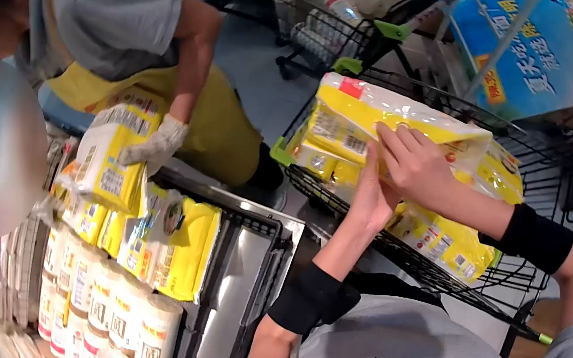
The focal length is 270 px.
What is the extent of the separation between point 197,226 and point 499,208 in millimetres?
600

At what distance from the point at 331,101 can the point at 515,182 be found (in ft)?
2.31

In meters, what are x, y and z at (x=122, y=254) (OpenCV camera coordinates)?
(-0.451, 0.197, 0.625)

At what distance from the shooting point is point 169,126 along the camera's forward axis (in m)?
0.47

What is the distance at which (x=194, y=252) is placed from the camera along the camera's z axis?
62.2 cm

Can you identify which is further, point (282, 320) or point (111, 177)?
point (111, 177)

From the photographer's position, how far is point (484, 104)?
0.86 metres

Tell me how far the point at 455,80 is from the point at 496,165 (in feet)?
2.09

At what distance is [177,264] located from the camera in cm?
61.0

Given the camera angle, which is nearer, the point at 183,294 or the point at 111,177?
the point at 111,177

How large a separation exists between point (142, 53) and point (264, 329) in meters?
0.51

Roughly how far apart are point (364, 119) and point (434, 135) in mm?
97

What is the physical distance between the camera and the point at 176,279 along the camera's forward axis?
602mm

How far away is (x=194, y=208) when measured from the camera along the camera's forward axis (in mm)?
628

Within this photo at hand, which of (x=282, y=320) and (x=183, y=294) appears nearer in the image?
(x=282, y=320)

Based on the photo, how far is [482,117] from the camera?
1024 millimetres

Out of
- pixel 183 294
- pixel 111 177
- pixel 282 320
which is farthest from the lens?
pixel 183 294

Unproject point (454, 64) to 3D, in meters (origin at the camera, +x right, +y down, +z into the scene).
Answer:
(0.795, -0.571, 1.059)

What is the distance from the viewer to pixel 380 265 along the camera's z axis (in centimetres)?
130.0

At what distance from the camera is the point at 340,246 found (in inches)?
13.85

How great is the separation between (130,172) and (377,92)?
1.359 ft

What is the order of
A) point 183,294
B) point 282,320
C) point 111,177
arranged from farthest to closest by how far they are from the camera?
point 183,294 → point 111,177 → point 282,320

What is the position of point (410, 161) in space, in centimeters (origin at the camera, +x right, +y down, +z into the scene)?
(13.5, -2.0, 27.8)
